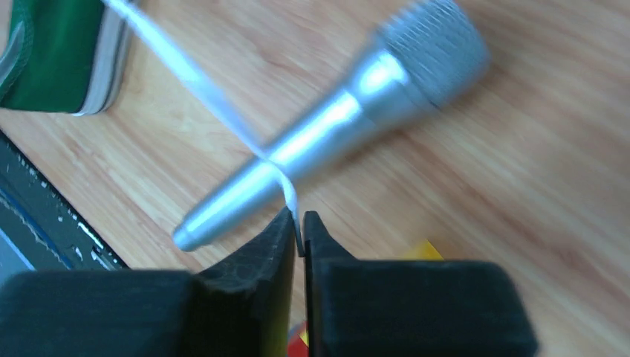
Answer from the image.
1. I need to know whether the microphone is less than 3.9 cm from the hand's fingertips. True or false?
False.
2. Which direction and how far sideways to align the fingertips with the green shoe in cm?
Left by 18 cm.
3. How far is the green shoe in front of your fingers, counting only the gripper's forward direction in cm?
~13 cm.
